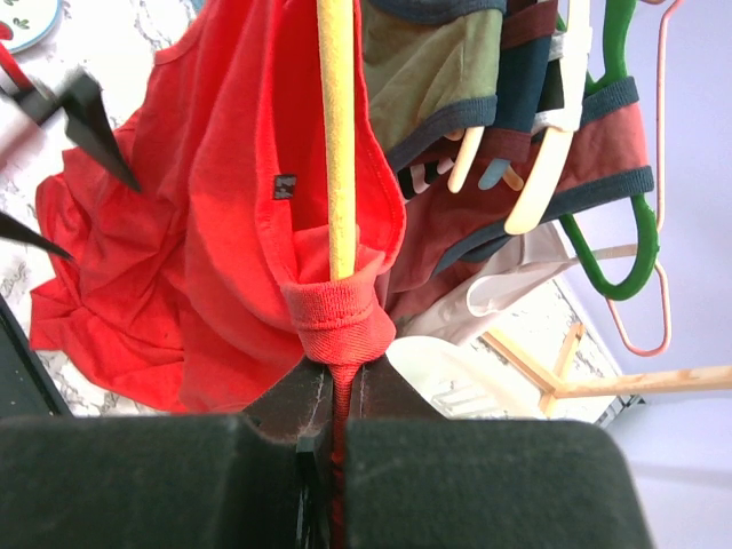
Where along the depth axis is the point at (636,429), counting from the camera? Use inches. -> 29.5 in from the camera.
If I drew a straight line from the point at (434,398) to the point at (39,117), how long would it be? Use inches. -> 18.2 in or so.
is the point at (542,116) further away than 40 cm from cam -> No
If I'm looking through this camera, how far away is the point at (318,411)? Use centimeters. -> Estimated at 8.0 cm.
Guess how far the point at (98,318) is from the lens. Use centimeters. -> It's roughly 50.3 cm from the lens.
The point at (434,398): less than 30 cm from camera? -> No
